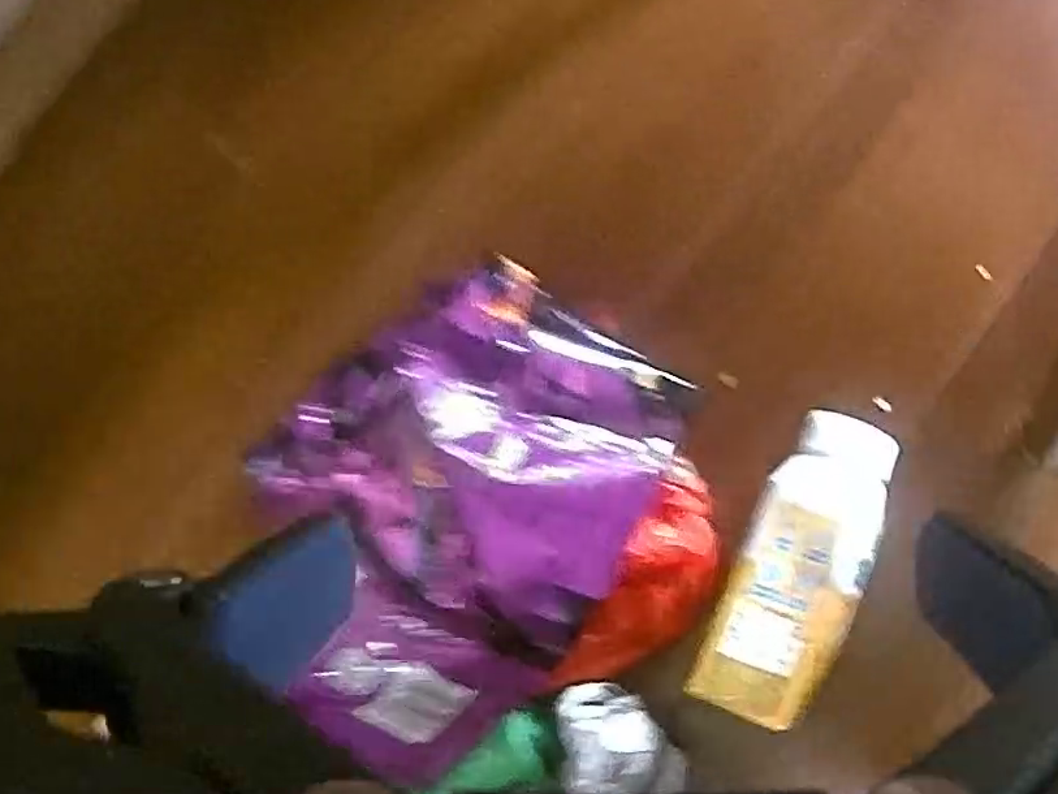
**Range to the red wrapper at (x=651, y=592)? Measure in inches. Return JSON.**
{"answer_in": 15.3}

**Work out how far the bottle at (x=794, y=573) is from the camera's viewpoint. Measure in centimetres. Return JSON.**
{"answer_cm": 38.6}

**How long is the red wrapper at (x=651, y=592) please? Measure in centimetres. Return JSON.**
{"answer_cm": 9.7}

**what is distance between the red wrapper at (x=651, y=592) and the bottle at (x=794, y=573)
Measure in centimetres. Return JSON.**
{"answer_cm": 6.0}

